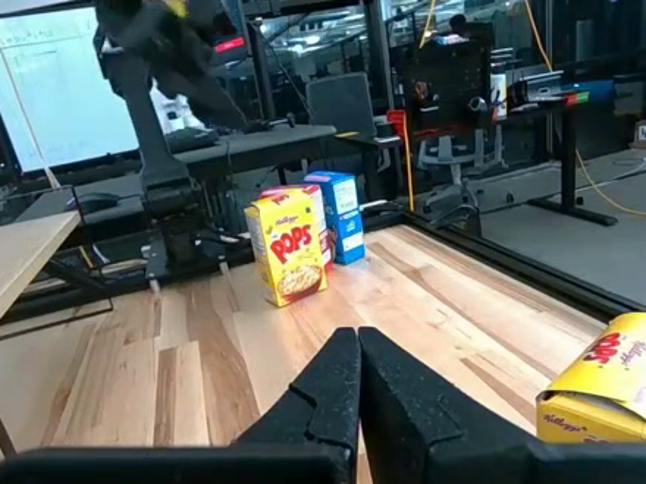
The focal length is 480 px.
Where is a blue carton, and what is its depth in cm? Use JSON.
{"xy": [338, 182], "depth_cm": 65.1}
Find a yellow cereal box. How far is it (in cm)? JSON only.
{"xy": [279, 214], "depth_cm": 57.0}
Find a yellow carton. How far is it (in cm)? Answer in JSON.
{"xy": [624, 396], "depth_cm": 16.7}
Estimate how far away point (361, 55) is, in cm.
352.4
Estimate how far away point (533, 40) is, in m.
3.464
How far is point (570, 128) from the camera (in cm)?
303.1
